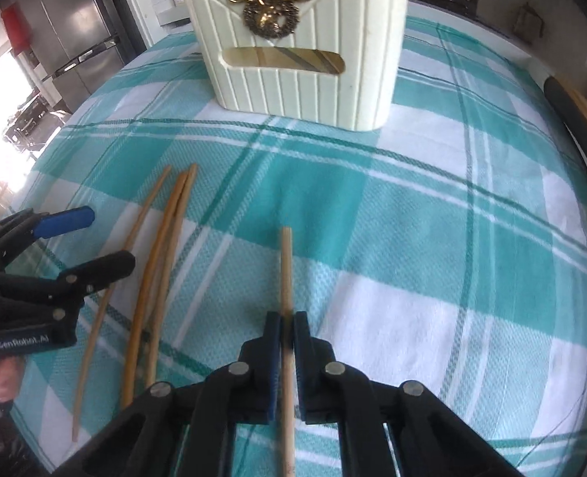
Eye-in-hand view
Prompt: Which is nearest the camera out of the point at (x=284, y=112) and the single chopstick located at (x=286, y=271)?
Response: Pretty sure it's the single chopstick located at (x=286, y=271).

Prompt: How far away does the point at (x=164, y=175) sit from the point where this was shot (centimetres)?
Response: Estimated at 17.9 cm.

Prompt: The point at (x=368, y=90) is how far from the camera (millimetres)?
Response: 147 mm from the camera.

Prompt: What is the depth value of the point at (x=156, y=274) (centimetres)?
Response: Maybe 14.1 cm.

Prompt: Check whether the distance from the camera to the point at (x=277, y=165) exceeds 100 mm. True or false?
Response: true

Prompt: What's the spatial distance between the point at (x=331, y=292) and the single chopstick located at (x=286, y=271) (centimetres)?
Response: I get 2.7 cm.

